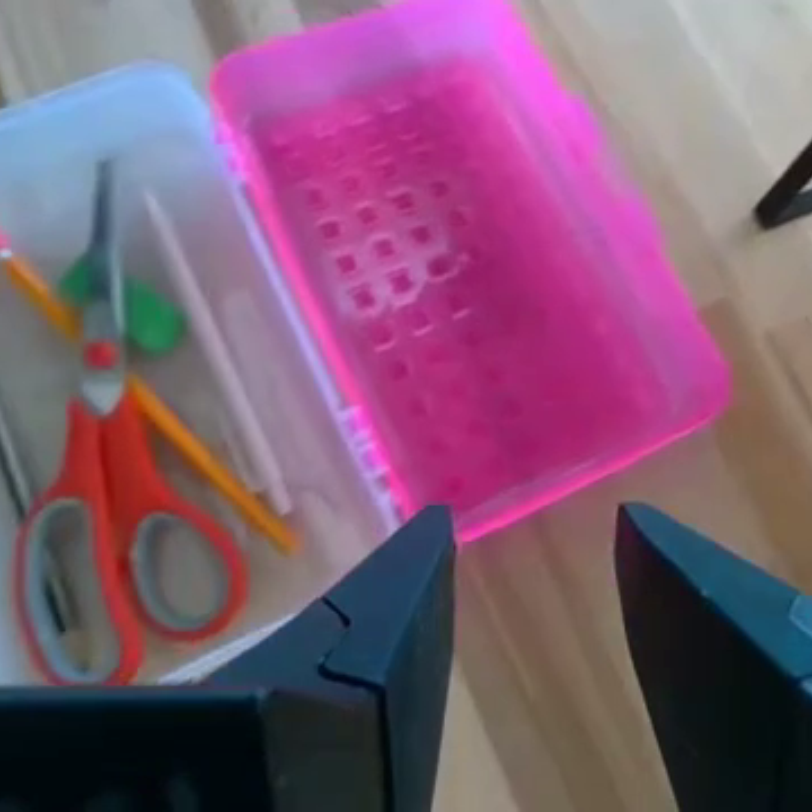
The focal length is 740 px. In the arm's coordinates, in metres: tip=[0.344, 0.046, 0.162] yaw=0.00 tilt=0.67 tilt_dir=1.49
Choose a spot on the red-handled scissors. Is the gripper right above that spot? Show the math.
Red-handled scissors: at (109, 508)
Where the gripper would land: (471, 601)
Offset right in the image ≈ -0.126 m
Offset up in the image ≈ 0.028 m
Image right, in the arm's axes = (cos(yaw), sin(yaw)) = (cos(0.00), sin(0.00)) = (1.000, 0.000)
Image up, in the arm's axes = (-sin(yaw), cos(yaw)) = (0.000, 1.000)
Move = offset right × image right + offset up × image up = -0.126 × (1.000, 0.000) + 0.028 × (0.000, 1.000) = (-0.126, 0.028) m
New position = tip + move = (0.344, 0.046) + (-0.126, 0.028) = (0.218, 0.074) m
Distance to move = √((-0.126)² + 0.028²) = 0.129 m
Lined up (within 0.02 m)? 0.129 ≥ 0.02, so no
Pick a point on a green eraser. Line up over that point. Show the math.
Green eraser: at (154, 316)
Where the gripper would land: (471, 601)
Offset right in the image ≈ -0.125 m
Offset up in the image ≈ 0.105 m
Image right, in the arm's axes = (cos(yaw), sin(yaw)) = (cos(0.00), sin(0.00)) = (1.000, 0.000)
Image up, in the arm's axes = (-sin(yaw), cos(yaw)) = (0.000, 1.000)
Move = offset right × image right + offset up × image up = -0.125 × (1.000, 0.000) + 0.105 × (0.000, 1.000) = (-0.125, 0.105) m
New position = tip + move = (0.344, 0.046) + (-0.125, 0.105) = (0.219, 0.151) m
Distance to move = √((-0.125)² + 0.105²) = 0.163 m
Lined up to begin with (within 0.02 m)? 0.163 ≥ 0.02, so no
